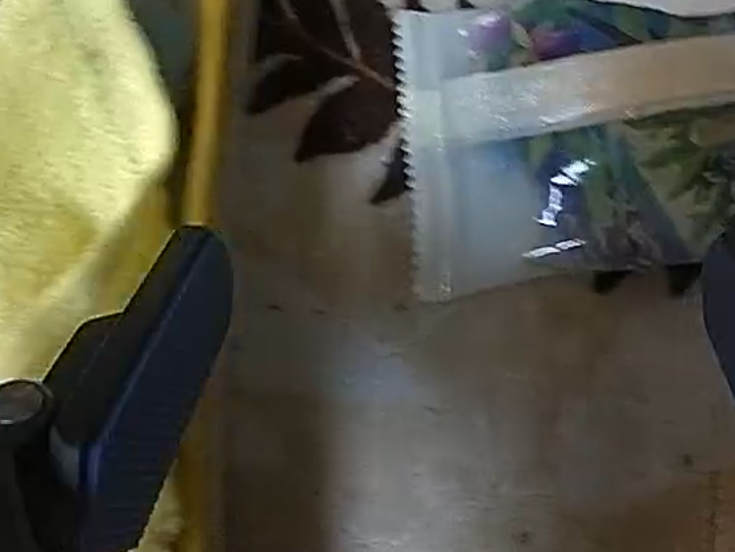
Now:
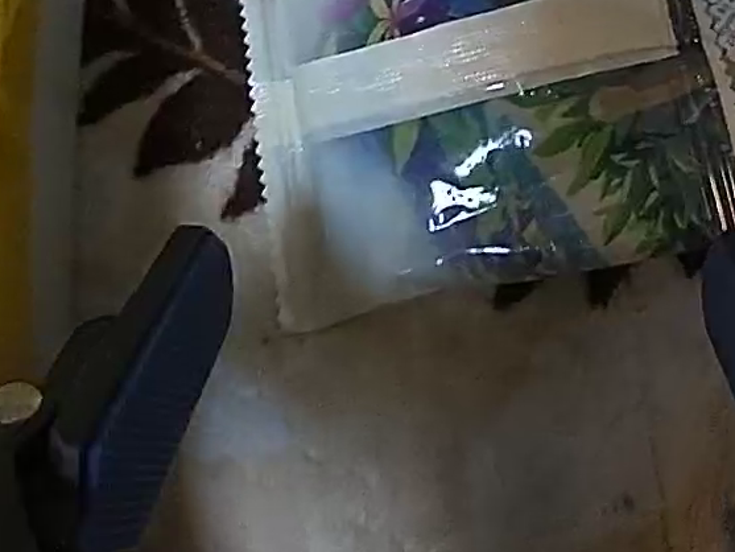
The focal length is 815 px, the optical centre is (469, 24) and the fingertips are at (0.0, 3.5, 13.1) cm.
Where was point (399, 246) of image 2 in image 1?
[526, 234]
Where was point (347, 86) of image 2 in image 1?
[491, 101]
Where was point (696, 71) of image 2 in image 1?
out of view
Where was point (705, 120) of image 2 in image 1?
out of view
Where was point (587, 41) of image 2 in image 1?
[691, 81]
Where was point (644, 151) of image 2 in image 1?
[729, 172]
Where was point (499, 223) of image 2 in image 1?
[609, 221]
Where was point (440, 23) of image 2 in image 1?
[572, 55]
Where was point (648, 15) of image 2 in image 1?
out of view
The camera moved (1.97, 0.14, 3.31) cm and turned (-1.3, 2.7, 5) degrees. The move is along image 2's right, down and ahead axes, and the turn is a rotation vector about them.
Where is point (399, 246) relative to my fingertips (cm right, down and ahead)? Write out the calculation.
Match in image 1: (526, 234)
Lens distortion: small
Corrected for the turn = (526, 234) rotated by (1.3, -2.7, -5) degrees = (504, 210)
Parallax in x = 504 − 399 = 105 px
Pixels from centre = 504 − 469 = 35 px
Depth = (focal length × move right − pixels from centre × move ahead) / parallax = (815 × 1.97 − 35 × 3.31) / 105 = (1605.55 − 115.85) / 105 = 1489.7 / 105 = 14.2 cm
Right of the camera ≈ -1.3 cm
Down from the camera ≈ 4.0 cm
Offset = (right, down, depth) − fingertips = (-1.3, 4.0, 14.2) − (0.0, 3.5, 13.1) = (-1.3, 0.5, 1.1) cm
Between the fingers? maybe
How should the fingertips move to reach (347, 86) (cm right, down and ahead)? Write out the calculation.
Match in image 1: (491, 101)
Lens distortion: small
Corrected for the turn = (491, 101) rotated by (1.3, -2.7, -5) degrees = (458, 82)
Parallax in x = 458 − 347 = 111 px
Pixels from centre = 458 − 469 = -11 px
Depth = (focal length × move right − pixels from centre × move ahead) / parallax = (815 × 1.97 − (-11) × 3.31) / 111 = (1605.55 − (-36.41)) / 111 = 1641.96 / 111 = 14.8 cm
Right of the camera = (x − centre x) × depth / focal length = (347 − 469) × 14.8 / 815 = -2.2 cm
Down from the camera = (y − centre y) × depth / focal length = (86 − 24) × 14.8 / 815 = 1.1 cm
Offset = (right, down, depth) − fingertips = (-2.2, 1.1, 14.8) − (0.0, 3.5, 13.1) = (-2.2, -2.4, 1.7) cm
Between the fingers? no
